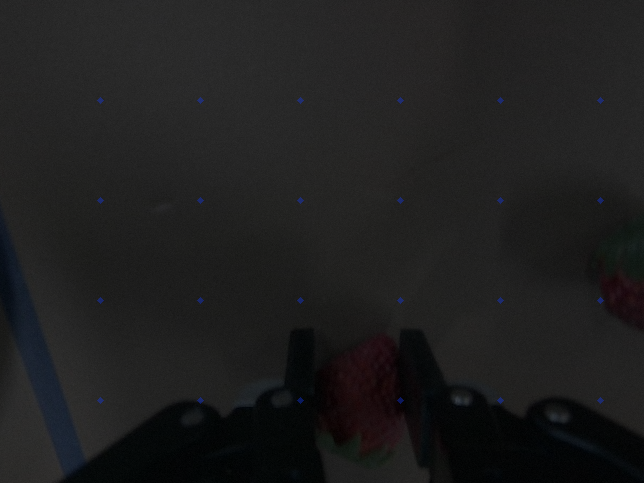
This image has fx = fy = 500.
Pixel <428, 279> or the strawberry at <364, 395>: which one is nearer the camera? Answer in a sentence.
The strawberry at <364, 395> is in front.
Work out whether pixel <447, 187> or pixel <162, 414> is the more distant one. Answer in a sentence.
My answer is pixel <447, 187>.
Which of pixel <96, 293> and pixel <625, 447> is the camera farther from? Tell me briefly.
Pixel <96, 293>.
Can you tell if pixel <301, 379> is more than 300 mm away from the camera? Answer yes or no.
no
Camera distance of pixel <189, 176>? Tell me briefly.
Estimated at 166 mm.
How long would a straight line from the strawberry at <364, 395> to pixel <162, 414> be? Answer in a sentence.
It's about 47 mm.
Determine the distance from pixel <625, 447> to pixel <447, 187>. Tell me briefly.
roughly 95 mm
